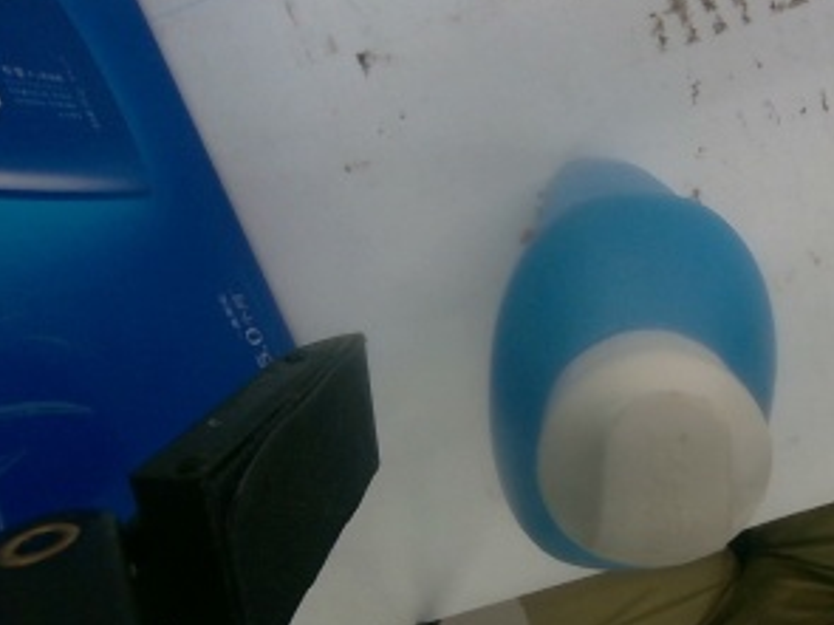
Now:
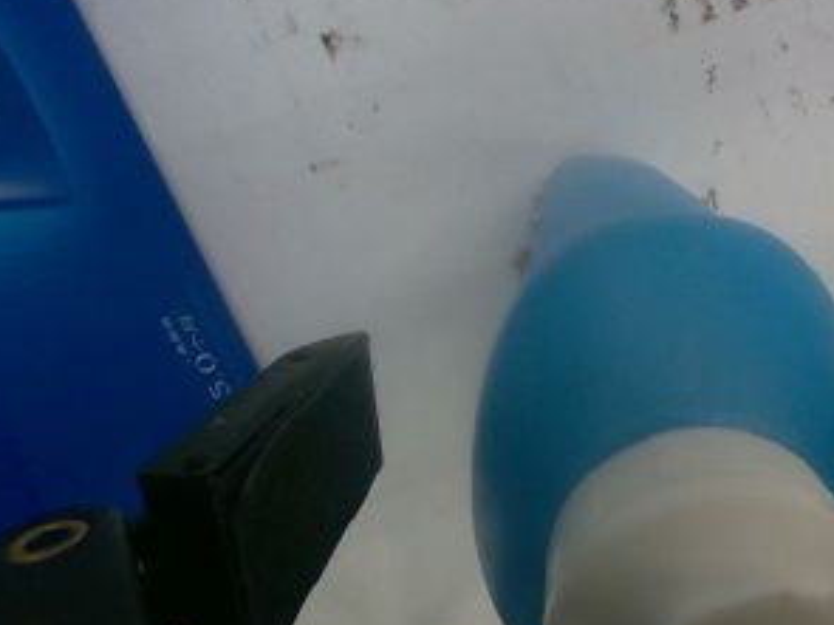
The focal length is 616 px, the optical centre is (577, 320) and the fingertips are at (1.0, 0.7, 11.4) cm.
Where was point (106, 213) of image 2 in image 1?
[174, 206]
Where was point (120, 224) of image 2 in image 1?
[185, 216]
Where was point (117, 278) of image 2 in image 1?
[183, 260]
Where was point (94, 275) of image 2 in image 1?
[166, 257]
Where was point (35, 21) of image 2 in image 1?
[122, 44]
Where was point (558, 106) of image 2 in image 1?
[560, 115]
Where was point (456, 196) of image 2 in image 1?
[471, 194]
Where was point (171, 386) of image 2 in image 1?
[222, 356]
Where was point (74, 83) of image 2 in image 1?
[150, 95]
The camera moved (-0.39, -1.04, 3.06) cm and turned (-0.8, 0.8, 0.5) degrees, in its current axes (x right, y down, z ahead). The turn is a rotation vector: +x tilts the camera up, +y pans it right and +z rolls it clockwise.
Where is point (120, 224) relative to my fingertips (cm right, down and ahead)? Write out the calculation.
Same point in image 1: (185, 216)
Lens distortion: small
Without the rotation = (185, 216) rotated by (0.8, -0.8, -0.5) degrees = (171, 210)
Parallax in x = 171 - 120 = 51 px
Pixels from centre = 171 - 577 = -406 px
Depth = (focal length · move right - pixels from centre · move ahead) / parallax = (616 · (-0.39) - (-406) · 3.06) / 51 = (-240.24 - (-1242.36)) / 51 = 1002.12 / 51 = 19.6 cm
Right of the camera ≈ -14.7 cm
Down from the camera ≈ -3.1 cm
Offset = (right, down, depth) - fingertips = (-14.7, -3.1, 19.6) - (1.0, 0.7, 11.4) = (-15.7, -3.8, 8.2) cm
Between the fingers? no
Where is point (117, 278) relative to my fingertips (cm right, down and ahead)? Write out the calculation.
Same point in image 1: (183, 260)
Lens distortion: small
Without the rotation = (183, 260) rotated by (0.8, -0.8, -0.5) degrees = (170, 254)
Parallax in x = 170 - 117 = 53 px
Pixels from centre = 170 - 577 = -407 px
Depth = (focal length · move right - pixels from centre · move ahead) / parallax = (616 · (-0.39) - (-407) · 3.06) / 53 = (-240.24 - (-1245.42)) / 53 = 1005.18 / 53 = 19.0 cm
Right of the camera = (x - centre x) · depth / focal length = (117 - 577) · 19.0 / 616 = -14.2 cm
Down from the camera = (y - centre y) · depth / focal length = (278 - 320) · 19.0 / 616 = -1.3 cm
Offset = (right, down, depth) - fingertips = (-14.2, -1.3, 19.0) - (1.0, 0.7, 11.4) = (-15.2, -2.0, 7.6) cm
Between the fingers? no
